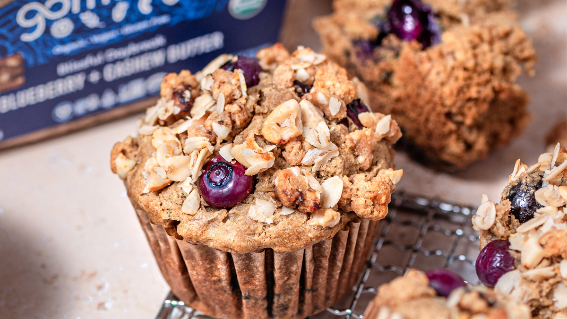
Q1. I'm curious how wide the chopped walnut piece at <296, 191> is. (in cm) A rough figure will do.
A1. About 1 cm across.

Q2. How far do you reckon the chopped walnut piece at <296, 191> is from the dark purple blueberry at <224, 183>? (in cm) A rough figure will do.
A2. I get 2 cm.

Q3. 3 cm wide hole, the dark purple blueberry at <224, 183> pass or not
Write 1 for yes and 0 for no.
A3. 1

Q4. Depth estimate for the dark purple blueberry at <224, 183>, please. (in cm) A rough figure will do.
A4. Around 21 cm.

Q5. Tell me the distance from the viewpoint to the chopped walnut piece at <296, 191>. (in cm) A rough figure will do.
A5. The camera is 21 cm from the chopped walnut piece at <296, 191>.

